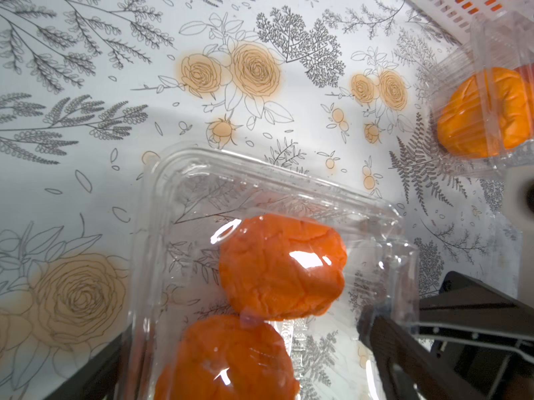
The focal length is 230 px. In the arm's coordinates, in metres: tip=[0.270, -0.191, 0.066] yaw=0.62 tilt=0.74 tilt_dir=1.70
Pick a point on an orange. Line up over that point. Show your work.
Orange: pixel (232, 363)
Where the gripper would land: (227, 297)
Error right in the image ≈ -0.008 m (measured parallel to the ground, though from here the point appears right of the landing spot)
Error up in the image ≈ -0.016 m
Image right, in the arm's axes = (cos(yaw), sin(yaw)) = (cos(0.62), sin(0.62)) = (0.814, 0.581)
Image up, in the arm's axes = (-sin(yaw), cos(yaw)) = (-0.581, 0.814)
Move = error right × image right + error up × image up = -0.008 × (0.814, 0.581) + (-0.016) × (-0.581, 0.814) = (0.003, -0.018) m
New position = tip + move = (0.270, -0.191) + (0.003, -0.018) = (0.273, -0.209) m
Length of the move = √(0.003² + (-0.018)²) = 0.018 m
Lined up to begin with (within 0.02 m)? 0.018 < 0.02, so yes
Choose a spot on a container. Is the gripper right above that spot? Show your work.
Container: pixel (206, 189)
Where the gripper would land: (227, 297)
Error right in the image ≈ -0.016 m
Error up in the image ≈ 0.063 m
Image right, in the arm's axes = (cos(yaw), sin(yaw)) = (cos(0.62), sin(0.62)) = (0.814, 0.581)
Image up, in the arm's axes = (-sin(yaw), cos(yaw)) = (-0.581, 0.814)
Move = error right × image right + error up × image up = -0.016 × (0.814, 0.581) + 0.063 × (-0.581, 0.814) = (-0.050, 0.042) m
New position = tip + move = (0.270, -0.191) + (-0.050, 0.042) = (0.220, -0.149) m
Length of the move = √((-0.050)² + 0.042²) = 0.065 m
Lined up (within 0.02 m)? 0.065 ≥ 0.02, so no
